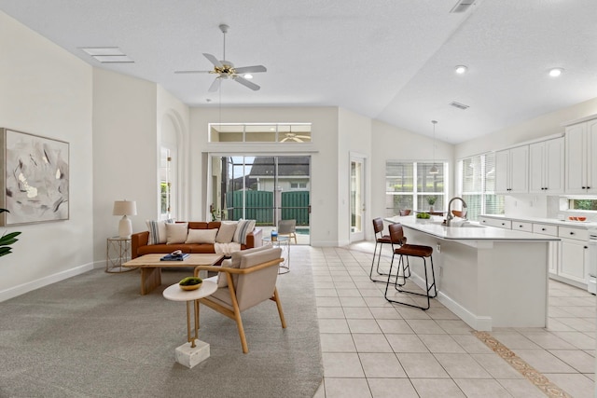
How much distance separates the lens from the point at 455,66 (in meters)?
4.36

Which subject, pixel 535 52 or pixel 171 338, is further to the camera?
pixel 535 52

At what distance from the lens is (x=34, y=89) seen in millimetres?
3830

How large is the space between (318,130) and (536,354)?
222 inches

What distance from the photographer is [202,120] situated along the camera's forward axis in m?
6.92

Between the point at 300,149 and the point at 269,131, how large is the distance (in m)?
0.93

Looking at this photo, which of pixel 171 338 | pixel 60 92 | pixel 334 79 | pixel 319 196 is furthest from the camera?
pixel 319 196

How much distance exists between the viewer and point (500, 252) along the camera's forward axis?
2795 millimetres

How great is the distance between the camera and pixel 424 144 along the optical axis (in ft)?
25.9

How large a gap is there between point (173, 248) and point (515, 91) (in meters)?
6.14

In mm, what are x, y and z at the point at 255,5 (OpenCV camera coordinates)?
(-502, -2245, 3260)

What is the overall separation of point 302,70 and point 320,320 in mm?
4029

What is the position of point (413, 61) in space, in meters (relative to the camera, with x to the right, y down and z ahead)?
(1.85, -2.22, 4.53)

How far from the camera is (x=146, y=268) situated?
12.4 feet

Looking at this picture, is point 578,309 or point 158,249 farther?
point 158,249

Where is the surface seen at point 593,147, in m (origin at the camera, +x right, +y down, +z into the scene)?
(4.11, -0.71, 3.92)

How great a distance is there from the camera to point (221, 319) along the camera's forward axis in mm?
2953

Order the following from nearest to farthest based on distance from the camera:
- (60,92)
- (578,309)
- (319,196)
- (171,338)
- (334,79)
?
1. (171,338)
2. (578,309)
3. (60,92)
4. (334,79)
5. (319,196)

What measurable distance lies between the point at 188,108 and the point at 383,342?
6.56 metres

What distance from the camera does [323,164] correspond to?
22.7 ft

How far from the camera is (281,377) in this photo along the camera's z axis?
6.68ft

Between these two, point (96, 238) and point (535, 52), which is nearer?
point (535, 52)

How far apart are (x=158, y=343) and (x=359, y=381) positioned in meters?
1.74
